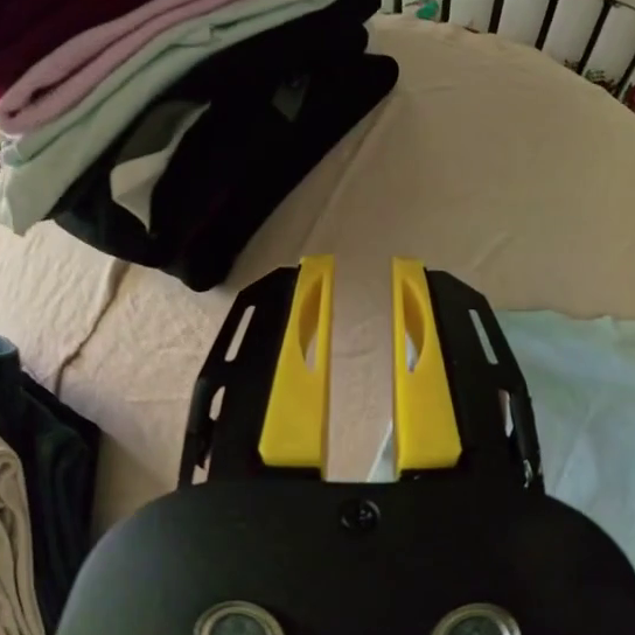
Measured from the camera, is the point at (x=542, y=14) farther than the point at (x=475, y=269)? Return JSON.

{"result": true}

How far would I have to move to get from the point at (x=417, y=397) to the point at (x=475, y=269) in a straight line? (Unit: cm) Return JSON.

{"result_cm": 21.0}

Report the depth value at the point at (x=137, y=399). (Unit: cm) Return JSON.

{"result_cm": 26.6}

